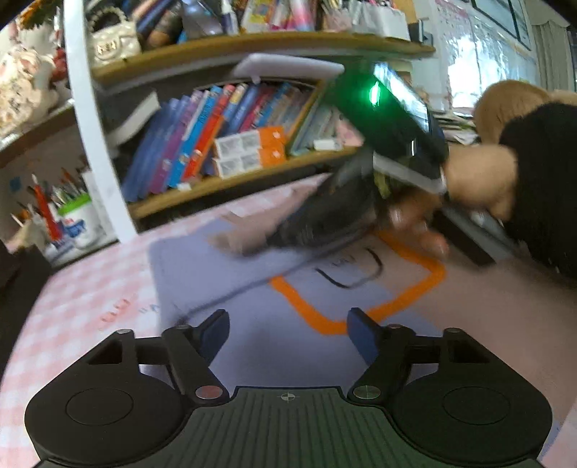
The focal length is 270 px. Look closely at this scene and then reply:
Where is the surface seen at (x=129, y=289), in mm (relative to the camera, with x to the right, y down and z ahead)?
(-196, 49, 288)

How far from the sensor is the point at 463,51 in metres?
0.98

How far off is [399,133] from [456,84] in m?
1.53

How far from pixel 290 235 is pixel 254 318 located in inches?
2.88

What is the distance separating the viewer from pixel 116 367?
62 mm

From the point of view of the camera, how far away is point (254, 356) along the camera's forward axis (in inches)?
6.91

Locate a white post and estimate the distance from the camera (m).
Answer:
[94,119], 0.327 m

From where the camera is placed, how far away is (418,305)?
0.617 ft

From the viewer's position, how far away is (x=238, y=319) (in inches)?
8.27

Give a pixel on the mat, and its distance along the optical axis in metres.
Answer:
[224, 274], 0.261 metres

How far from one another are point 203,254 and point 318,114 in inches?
18.75

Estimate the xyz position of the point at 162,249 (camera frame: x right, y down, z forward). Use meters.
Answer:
(-0.163, 0.000, 0.321)

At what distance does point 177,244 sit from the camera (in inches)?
12.80

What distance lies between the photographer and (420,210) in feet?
0.53

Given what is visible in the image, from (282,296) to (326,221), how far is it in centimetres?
8.7

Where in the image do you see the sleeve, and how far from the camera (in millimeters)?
(198,267), 274 millimeters

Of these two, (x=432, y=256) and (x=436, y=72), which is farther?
(x=436, y=72)

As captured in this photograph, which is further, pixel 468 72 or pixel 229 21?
pixel 468 72

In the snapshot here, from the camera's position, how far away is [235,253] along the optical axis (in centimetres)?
28.8

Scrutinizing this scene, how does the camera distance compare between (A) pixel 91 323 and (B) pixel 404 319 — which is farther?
(A) pixel 91 323
